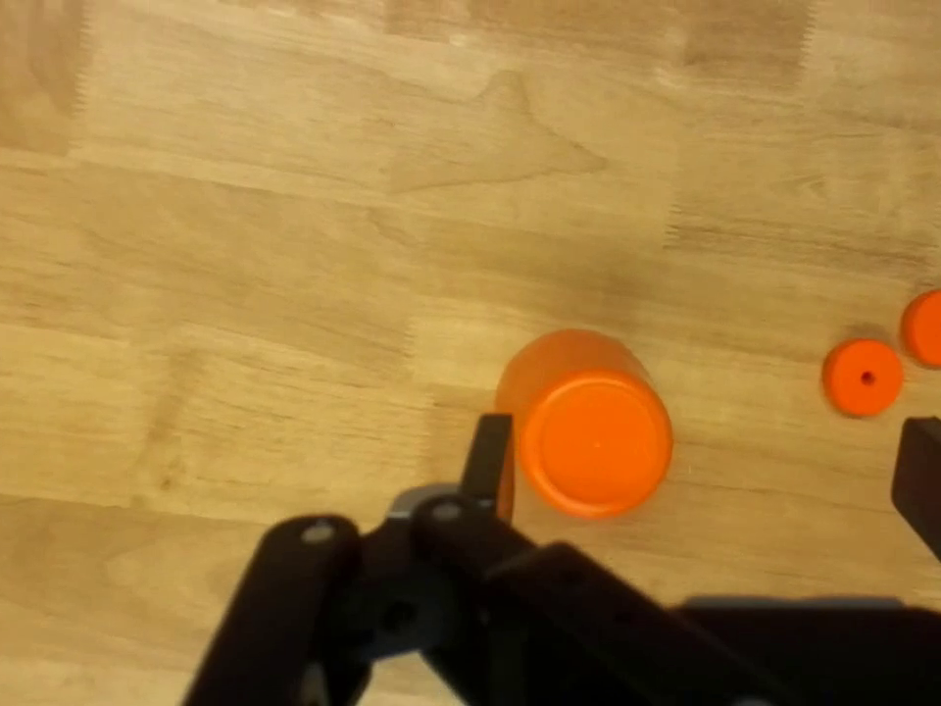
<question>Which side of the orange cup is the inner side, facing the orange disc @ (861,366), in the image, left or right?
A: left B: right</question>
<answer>B</answer>
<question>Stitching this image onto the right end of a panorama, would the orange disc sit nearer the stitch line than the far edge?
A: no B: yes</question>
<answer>A</answer>
